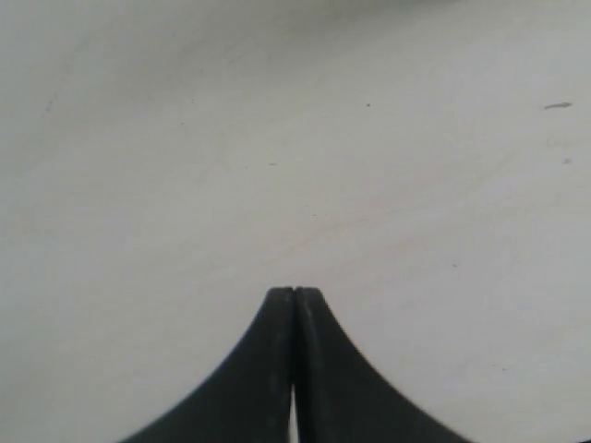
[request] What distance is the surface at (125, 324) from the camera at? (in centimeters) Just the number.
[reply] 32.9
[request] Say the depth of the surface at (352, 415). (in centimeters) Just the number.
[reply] 6.4
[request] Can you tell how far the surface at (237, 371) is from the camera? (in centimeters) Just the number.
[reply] 7.7
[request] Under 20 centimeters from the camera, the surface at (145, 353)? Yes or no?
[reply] No
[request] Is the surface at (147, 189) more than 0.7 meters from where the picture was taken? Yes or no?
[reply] No
